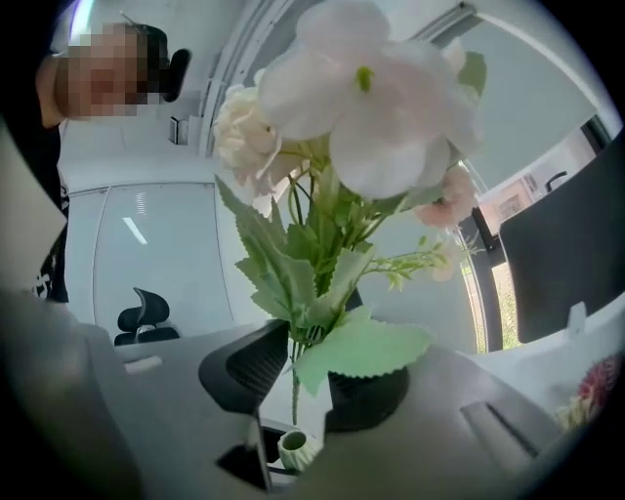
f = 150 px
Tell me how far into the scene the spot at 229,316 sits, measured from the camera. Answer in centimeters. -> Roughly 104.6 cm.
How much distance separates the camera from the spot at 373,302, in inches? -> Roughly 21.1 in.
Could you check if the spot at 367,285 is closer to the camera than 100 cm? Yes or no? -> Yes.
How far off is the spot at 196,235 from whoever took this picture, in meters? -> Roughly 1.126 m.
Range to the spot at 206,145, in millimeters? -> Roughly 1250 mm.
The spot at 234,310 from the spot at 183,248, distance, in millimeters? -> Roughly 687 mm.
